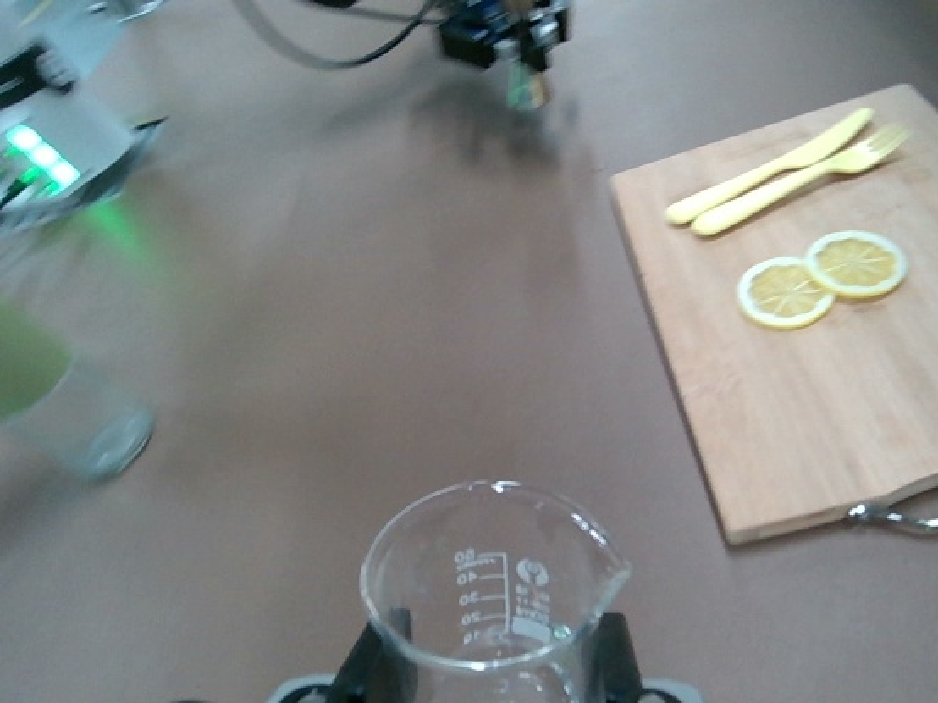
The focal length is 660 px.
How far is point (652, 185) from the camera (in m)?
0.506
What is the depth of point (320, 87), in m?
0.848
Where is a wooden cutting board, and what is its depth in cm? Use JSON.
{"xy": [932, 385], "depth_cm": 34.4}
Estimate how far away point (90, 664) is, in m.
0.412
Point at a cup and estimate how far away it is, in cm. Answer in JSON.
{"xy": [491, 580], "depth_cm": 18.7}
